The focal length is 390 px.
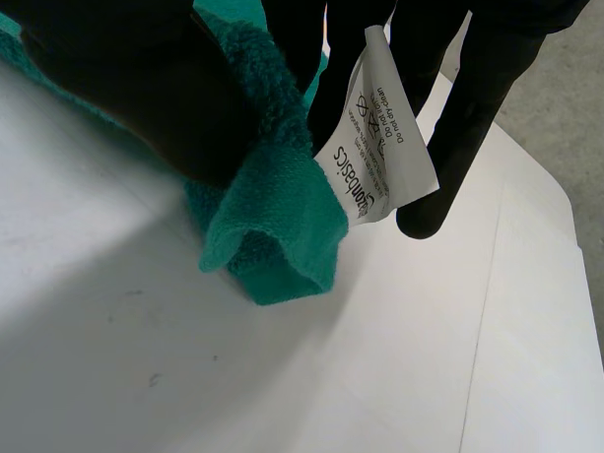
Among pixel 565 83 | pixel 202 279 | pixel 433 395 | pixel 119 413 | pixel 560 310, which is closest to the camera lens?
pixel 119 413

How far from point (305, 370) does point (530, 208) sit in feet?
1.266

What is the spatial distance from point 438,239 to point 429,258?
0.094 feet

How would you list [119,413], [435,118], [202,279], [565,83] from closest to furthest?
[119,413] → [202,279] → [435,118] → [565,83]

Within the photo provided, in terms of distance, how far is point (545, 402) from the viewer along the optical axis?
0.813 ft

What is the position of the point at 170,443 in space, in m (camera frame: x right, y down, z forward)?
(-0.044, 0.073, 0.129)

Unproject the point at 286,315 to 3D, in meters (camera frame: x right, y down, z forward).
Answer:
(-0.007, 0.042, 0.182)

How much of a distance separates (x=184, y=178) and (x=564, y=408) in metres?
0.281

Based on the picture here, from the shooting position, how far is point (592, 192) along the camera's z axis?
1.889 ft

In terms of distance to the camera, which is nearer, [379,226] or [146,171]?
[146,171]

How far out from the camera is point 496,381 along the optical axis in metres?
0.234

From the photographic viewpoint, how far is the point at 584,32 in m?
0.491

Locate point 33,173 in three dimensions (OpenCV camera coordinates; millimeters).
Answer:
(-110, -22, 158)

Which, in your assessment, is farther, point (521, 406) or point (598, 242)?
point (598, 242)

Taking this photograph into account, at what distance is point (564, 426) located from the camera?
244 mm

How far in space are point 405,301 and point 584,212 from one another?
20.69 inches

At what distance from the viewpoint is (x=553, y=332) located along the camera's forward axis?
305 millimetres

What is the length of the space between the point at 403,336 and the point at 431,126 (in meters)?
0.278

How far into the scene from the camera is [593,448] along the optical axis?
0.247m

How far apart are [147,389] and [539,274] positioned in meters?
0.347

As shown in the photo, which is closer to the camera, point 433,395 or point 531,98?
point 433,395

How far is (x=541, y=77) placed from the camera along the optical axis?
534 millimetres

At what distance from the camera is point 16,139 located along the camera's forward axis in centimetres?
16.2
